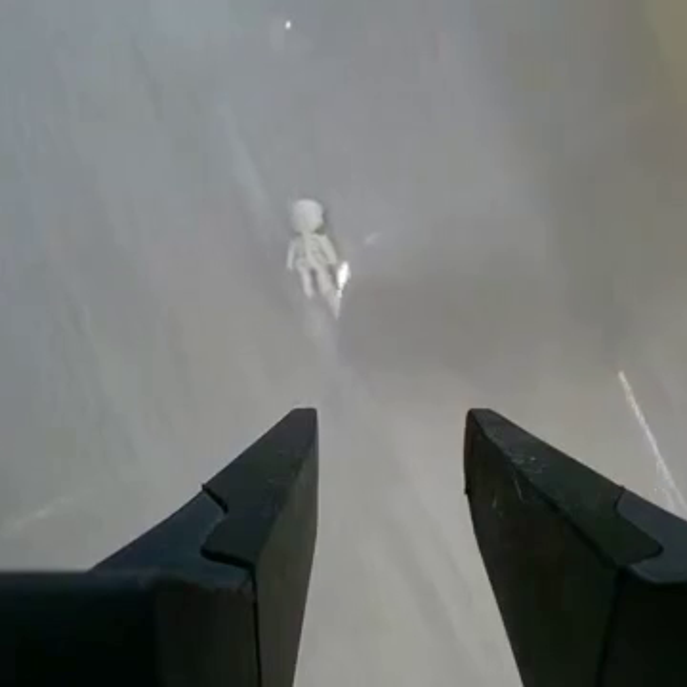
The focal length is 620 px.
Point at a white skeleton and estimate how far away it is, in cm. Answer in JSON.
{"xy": [315, 264], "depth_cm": 22.2}
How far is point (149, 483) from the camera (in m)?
0.25
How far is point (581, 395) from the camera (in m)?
0.22
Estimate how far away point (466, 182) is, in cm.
21.5
